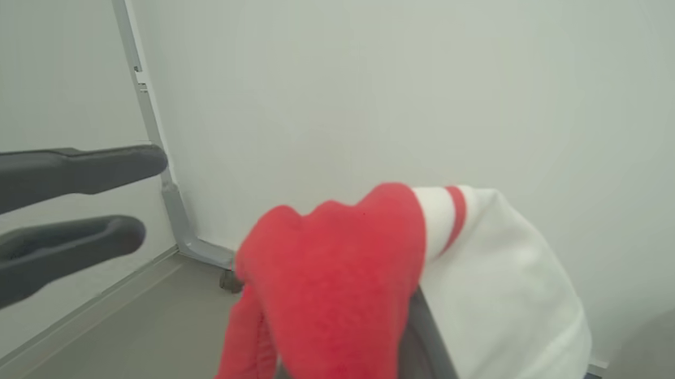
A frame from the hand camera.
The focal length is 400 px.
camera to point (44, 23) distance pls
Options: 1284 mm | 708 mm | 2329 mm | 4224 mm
708 mm
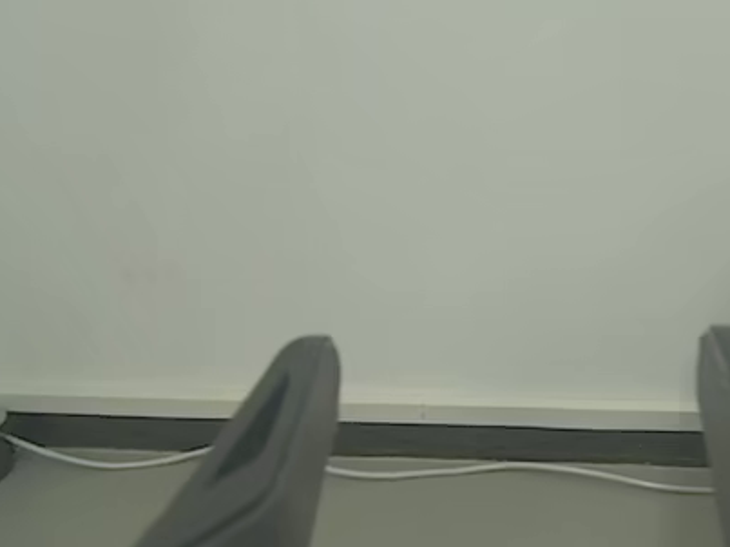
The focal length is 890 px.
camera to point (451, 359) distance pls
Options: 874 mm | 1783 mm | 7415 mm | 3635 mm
874 mm
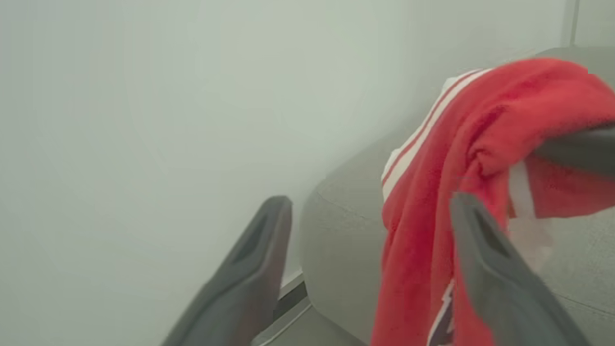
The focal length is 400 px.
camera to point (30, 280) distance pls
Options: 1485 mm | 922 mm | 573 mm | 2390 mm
573 mm
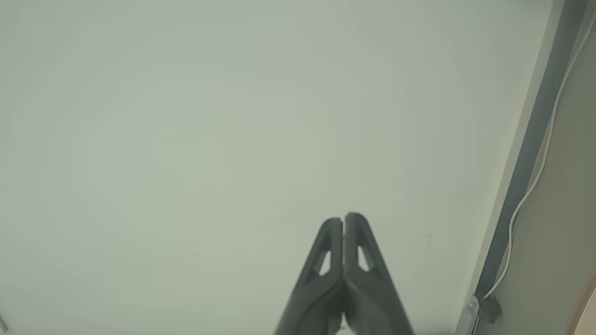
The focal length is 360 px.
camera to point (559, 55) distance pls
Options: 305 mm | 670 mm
670 mm
